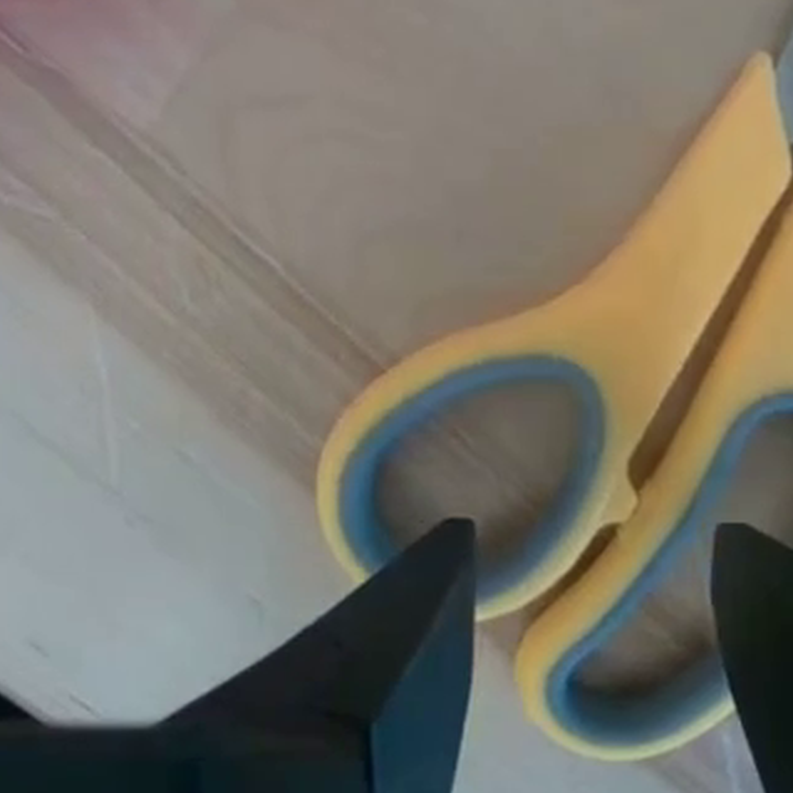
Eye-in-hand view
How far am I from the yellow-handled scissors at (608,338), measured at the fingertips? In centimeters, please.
approx. 2.9 cm
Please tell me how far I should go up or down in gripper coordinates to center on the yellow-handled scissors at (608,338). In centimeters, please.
up: 2.9 cm
